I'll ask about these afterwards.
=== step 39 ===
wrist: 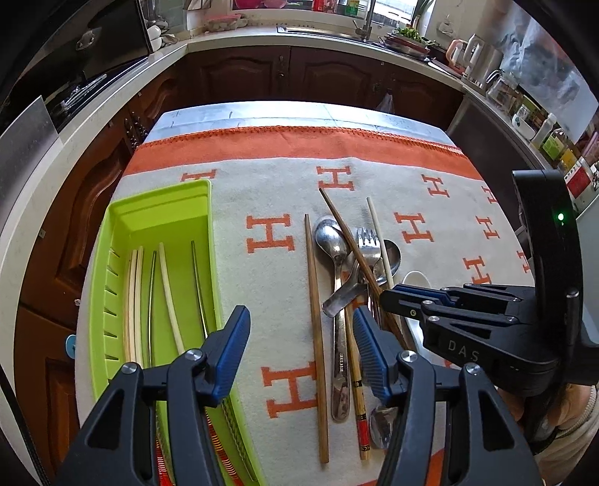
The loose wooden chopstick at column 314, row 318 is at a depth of 18.8 cm.
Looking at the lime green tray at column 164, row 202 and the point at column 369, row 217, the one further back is the point at column 369, row 217.
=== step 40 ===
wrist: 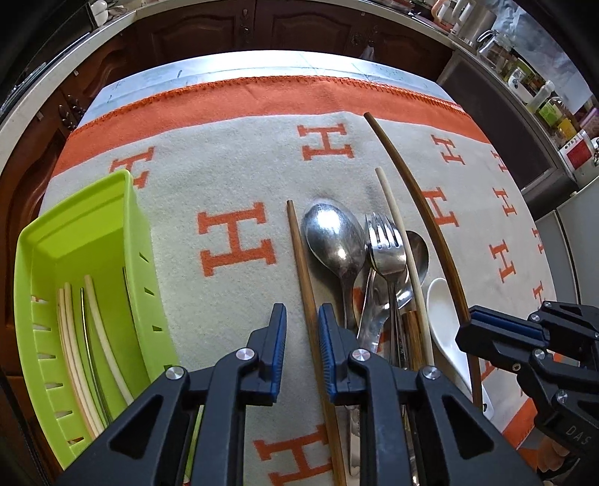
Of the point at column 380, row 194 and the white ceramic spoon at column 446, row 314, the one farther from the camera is the point at column 380, row 194.
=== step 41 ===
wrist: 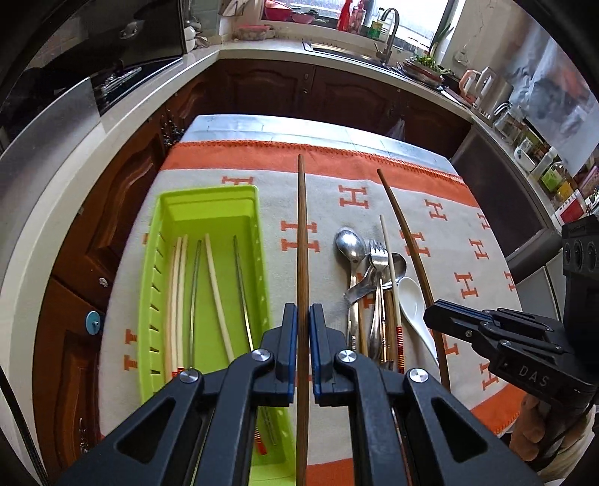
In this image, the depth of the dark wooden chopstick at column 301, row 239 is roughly 15.4 cm.
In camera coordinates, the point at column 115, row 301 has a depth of 19.4 cm.
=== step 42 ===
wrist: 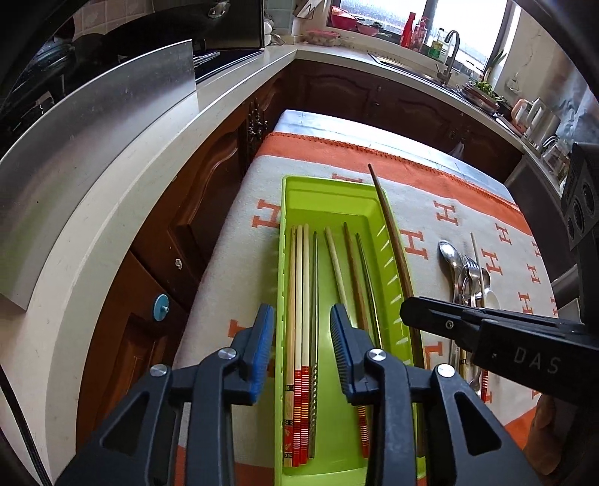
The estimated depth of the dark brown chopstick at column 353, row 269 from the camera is 23.4 cm.
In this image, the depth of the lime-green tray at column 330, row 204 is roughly 26.3 cm.
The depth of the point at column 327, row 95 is 69.9 cm.
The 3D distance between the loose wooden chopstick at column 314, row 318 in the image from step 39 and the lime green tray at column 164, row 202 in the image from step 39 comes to 18.0 cm.
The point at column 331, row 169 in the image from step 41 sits 35.8 cm from the camera.
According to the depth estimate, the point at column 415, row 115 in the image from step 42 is 68.5 cm from the camera.
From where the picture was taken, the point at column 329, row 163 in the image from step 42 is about 33.1 cm away.
